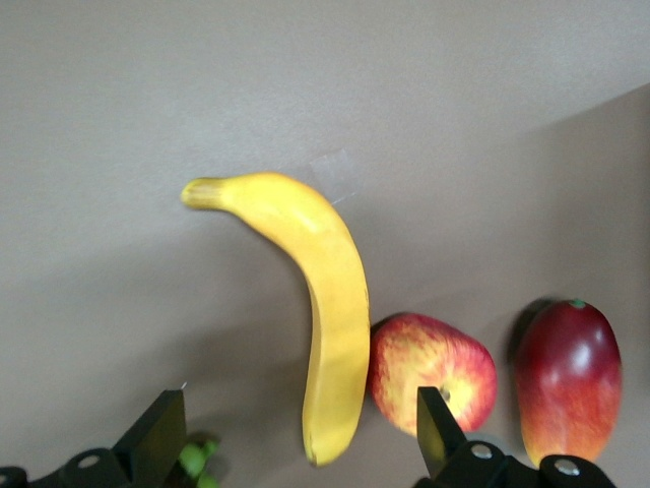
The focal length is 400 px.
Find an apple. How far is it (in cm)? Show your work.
Location: (433, 372)
Opposite edges: (369, 371), (496, 380)
Apparent size = sqrt((496 - 369)**2 + (380 - 371)**2) = 127 px
Physical size ~ 7.4 cm
Depth = focal length * physical size / apparent size = 400 * 7.4 / 127 = 23.3 cm
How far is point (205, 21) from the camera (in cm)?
22.6
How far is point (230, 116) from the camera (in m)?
0.235
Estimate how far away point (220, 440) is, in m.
0.257
